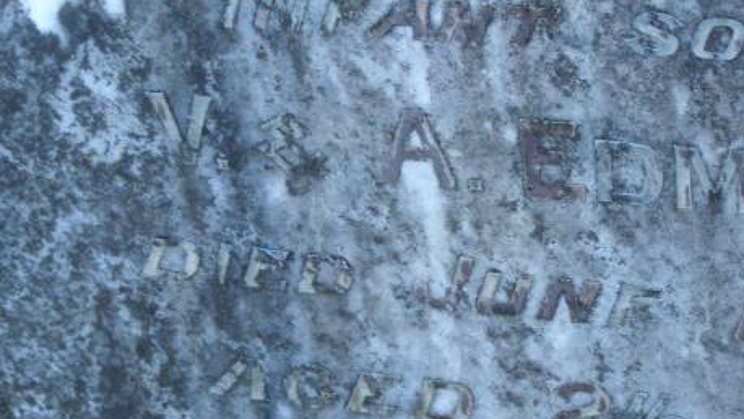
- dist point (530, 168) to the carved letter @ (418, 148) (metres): 0.037
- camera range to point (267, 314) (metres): 0.573
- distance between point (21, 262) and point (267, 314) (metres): 0.086
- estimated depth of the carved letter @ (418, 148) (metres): 0.538
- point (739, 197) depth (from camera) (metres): 0.529
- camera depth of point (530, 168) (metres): 0.536
